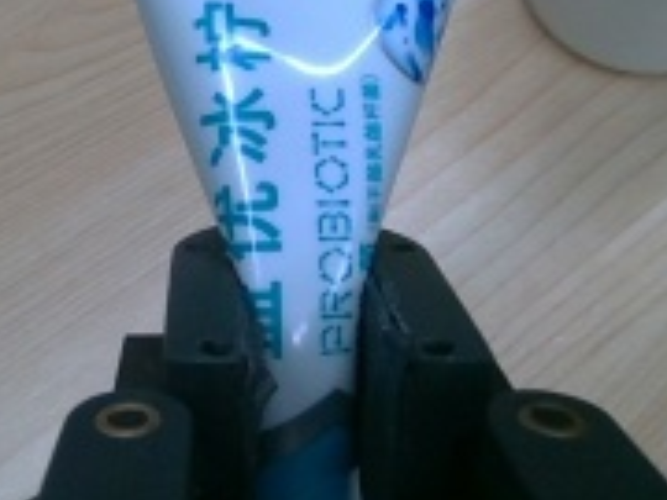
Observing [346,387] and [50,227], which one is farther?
[50,227]

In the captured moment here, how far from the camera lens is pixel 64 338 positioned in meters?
0.221

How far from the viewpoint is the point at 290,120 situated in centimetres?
8.6

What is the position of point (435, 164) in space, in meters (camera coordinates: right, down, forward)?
(0.029, -0.025, 0.243)

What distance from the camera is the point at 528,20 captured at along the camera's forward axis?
0.260m

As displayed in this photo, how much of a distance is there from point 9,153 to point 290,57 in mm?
179

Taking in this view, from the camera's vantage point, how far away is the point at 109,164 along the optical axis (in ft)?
0.777

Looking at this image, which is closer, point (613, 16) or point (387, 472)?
point (387, 472)

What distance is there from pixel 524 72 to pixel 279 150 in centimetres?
18.3

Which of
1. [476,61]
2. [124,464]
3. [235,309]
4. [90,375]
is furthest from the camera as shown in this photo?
[476,61]

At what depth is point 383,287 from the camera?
9.2cm

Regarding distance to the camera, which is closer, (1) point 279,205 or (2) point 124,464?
(2) point 124,464

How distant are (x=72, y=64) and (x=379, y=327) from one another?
19.3cm

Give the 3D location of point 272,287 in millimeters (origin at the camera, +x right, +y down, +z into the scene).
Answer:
(-7, 4, 91)

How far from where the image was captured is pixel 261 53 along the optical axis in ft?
0.275

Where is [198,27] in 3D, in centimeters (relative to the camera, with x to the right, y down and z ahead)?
(-1.4, -2.3, 8.3)

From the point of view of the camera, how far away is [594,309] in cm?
23.4

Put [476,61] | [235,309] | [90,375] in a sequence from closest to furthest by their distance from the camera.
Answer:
1. [235,309]
2. [90,375]
3. [476,61]

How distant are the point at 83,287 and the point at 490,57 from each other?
141mm

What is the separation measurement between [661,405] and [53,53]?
0.669ft

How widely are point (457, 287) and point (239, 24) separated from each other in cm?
15.9

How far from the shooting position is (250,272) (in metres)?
0.090

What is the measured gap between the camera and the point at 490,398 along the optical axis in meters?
0.079
